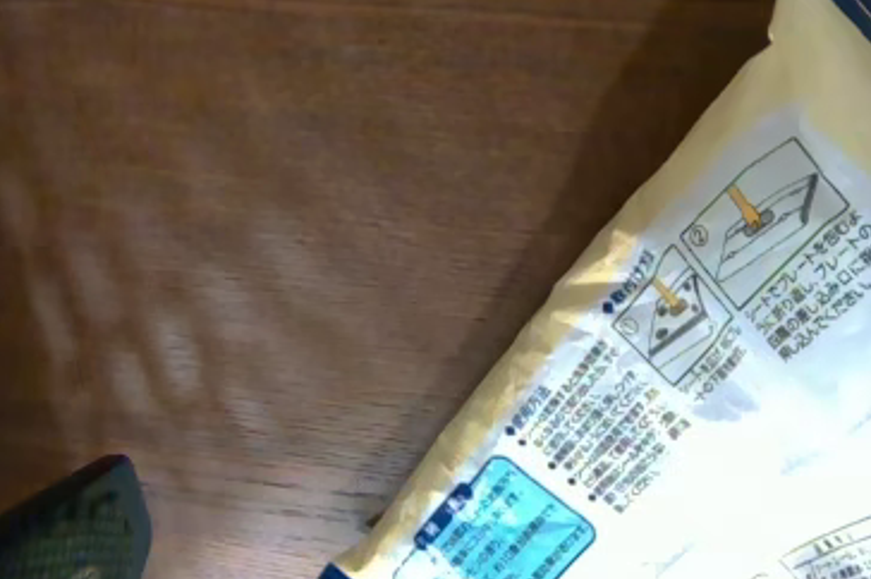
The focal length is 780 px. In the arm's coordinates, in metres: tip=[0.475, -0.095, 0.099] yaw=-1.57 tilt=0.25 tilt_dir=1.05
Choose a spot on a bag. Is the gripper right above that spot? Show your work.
Bag: pixel (821, 312)
Spot straight below the gripper: (611, 250)
Offset right in the picture ≈ 0.041 m
Offset up in the picture ≈ 0.003 m
Picture right, in the arm's axes = (cos(yaw), sin(yaw)) = (cos(-1.57), sin(-1.57)) = (0.001, -1.000)
Picture up, in the arm's axes = (-sin(yaw), cos(yaw)) = (1.000, 0.001)
Move = offset right × picture right + offset up × picture up = 0.041 × (0.001, -1.000) + 0.003 × (1.000, 0.001) = (0.003, -0.041) m
Target = tip + move = (0.475, -0.095) + (0.003, -0.041) = (0.478, -0.136) m
Length of the move = √(0.003² + (-0.041)²) = 0.041 m
Lined up (within 0.02 m)? 0.041 ≥ 0.02, so no
